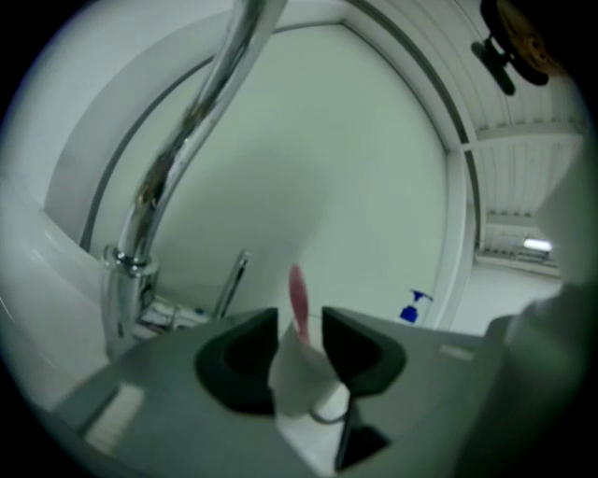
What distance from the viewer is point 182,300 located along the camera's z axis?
95 mm

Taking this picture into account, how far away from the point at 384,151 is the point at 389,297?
25.8 centimetres

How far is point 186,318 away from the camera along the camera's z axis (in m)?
0.082

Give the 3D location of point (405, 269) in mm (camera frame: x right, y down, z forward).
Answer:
(175, 50, 202)

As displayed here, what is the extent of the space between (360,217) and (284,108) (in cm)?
17.7

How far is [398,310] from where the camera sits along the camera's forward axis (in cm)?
19.0

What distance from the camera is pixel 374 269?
0.576ft

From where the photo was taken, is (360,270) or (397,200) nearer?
(360,270)

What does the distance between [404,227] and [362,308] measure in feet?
0.508

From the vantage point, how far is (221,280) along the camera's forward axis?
0.110 meters

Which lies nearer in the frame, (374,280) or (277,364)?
(277,364)

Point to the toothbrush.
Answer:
[297, 291]

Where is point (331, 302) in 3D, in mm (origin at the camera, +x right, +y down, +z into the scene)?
(35, 71, 150)

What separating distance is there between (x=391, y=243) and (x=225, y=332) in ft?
0.735

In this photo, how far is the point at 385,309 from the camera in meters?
0.180

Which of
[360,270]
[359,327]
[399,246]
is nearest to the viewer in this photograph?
[359,327]

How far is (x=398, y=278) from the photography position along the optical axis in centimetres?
19.4

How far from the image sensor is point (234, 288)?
9.9cm
